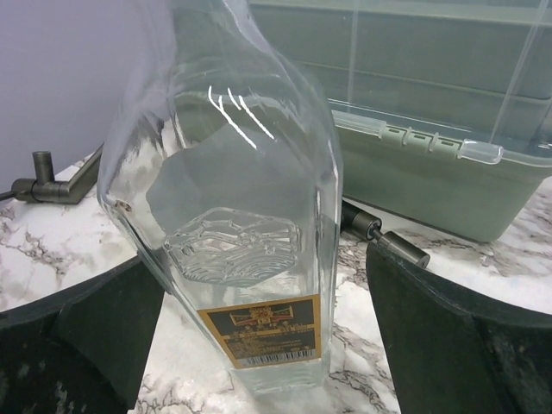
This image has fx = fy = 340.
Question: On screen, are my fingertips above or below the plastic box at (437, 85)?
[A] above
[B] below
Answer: B

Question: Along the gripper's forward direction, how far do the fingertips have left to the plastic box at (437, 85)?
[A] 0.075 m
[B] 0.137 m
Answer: B

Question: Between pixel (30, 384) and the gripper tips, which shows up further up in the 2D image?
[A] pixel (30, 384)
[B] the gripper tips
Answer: B

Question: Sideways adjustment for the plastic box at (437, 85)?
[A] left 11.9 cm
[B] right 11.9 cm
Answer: B

